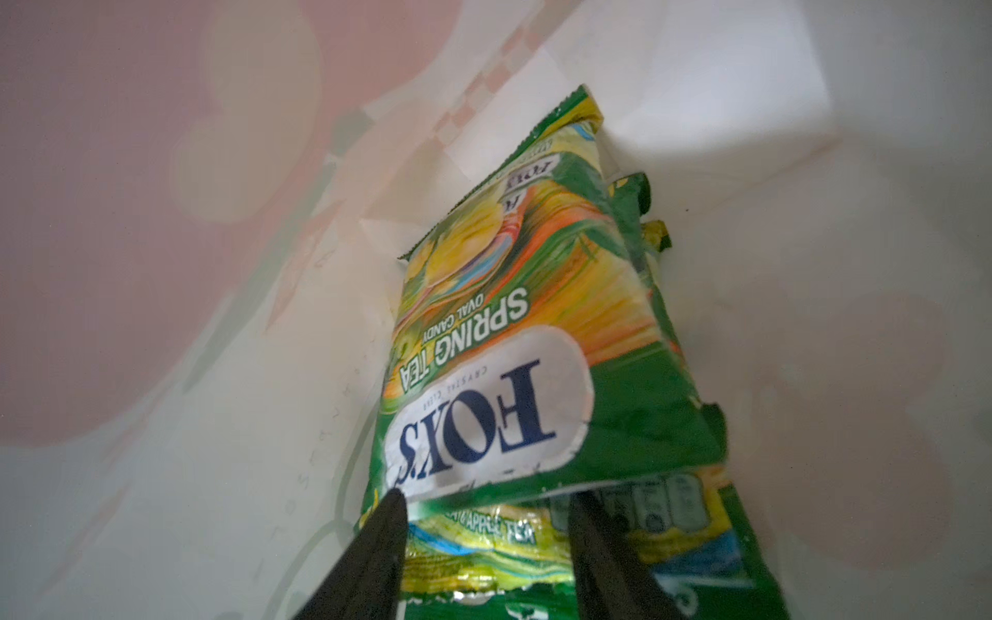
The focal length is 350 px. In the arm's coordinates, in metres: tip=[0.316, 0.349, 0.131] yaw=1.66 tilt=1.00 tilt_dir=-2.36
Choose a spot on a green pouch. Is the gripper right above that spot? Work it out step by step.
Green pouch: pixel (539, 390)
Where the gripper would land: (484, 506)
Offset right in the picture ≈ 0.017 m
Offset up in the picture ≈ 0.029 m
Picture right, in the arm's axes = (cos(yaw), sin(yaw)) = (cos(1.66), sin(1.66)) = (-0.089, 0.996)
Picture up, in the arm's axes = (-sin(yaw), cos(yaw)) = (-0.996, -0.089)
Move = offset right * picture right + offset up * picture up = 0.017 * (-0.089, 0.996) + 0.029 * (-0.996, -0.089) = (-0.030, 0.014) m
New position = tip + move = (0.316, 0.349) + (-0.030, 0.014) = (0.286, 0.363) m
Length of the move = sqrt((-0.030)^2 + 0.014^2) = 0.033 m
Lined up (within 0.02 m)? 0.033 >= 0.02, so no
